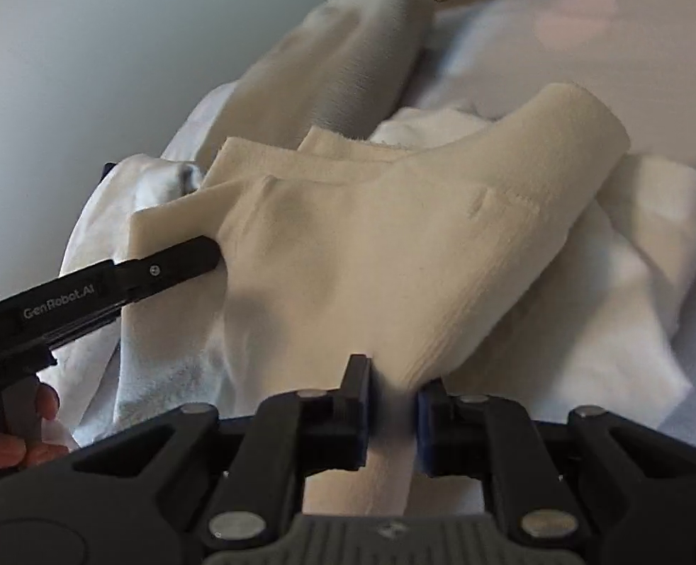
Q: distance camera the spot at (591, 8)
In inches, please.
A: 12.3 in
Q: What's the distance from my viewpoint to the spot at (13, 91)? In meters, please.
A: 1.627 m
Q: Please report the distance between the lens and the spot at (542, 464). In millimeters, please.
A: 71 mm
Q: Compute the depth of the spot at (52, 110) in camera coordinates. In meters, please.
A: 1.721 m
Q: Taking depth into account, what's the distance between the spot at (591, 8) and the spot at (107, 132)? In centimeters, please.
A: 192.7 cm
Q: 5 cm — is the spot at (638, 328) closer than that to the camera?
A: no
